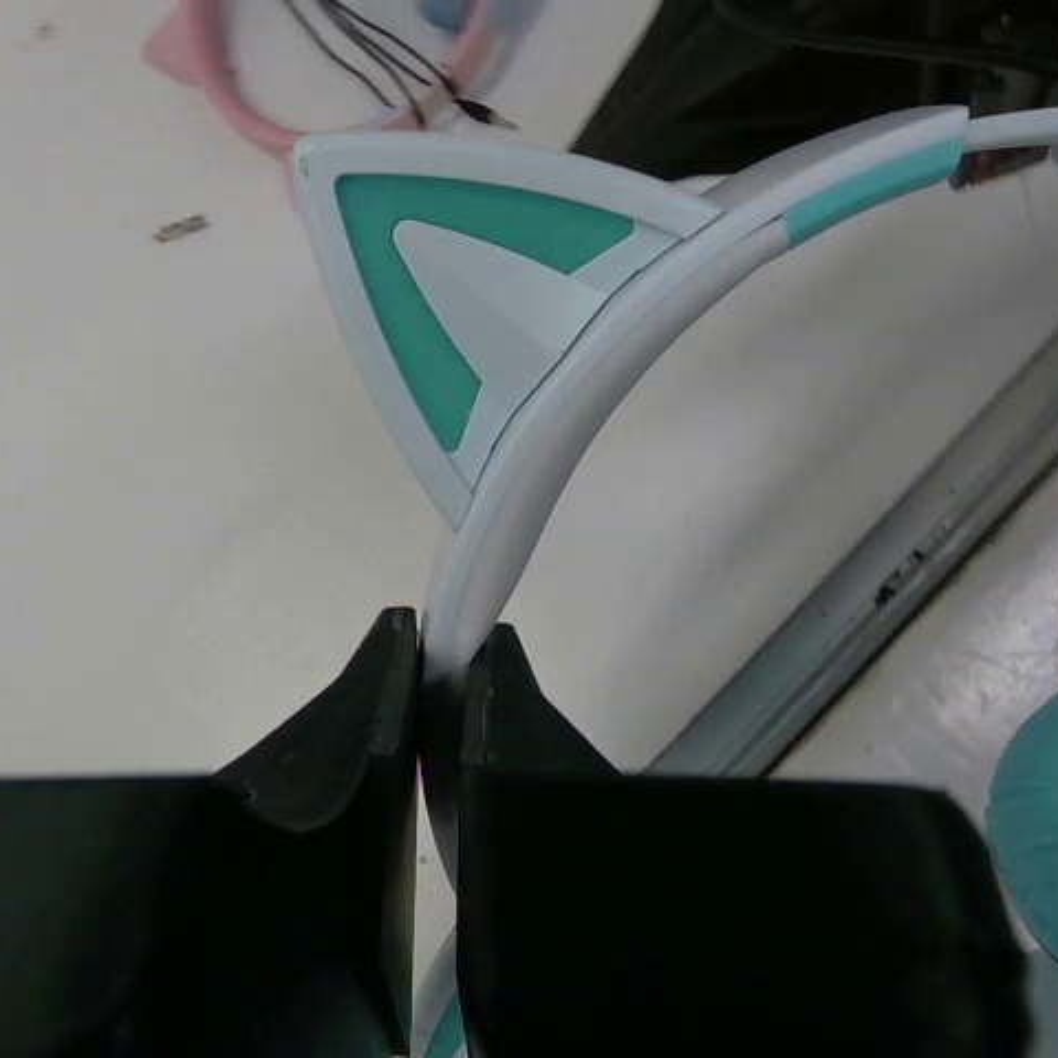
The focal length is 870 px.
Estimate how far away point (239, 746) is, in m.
0.436
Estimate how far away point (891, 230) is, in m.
0.442
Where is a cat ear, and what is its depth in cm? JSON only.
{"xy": [470, 258], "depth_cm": 10.8}
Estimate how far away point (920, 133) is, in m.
0.105
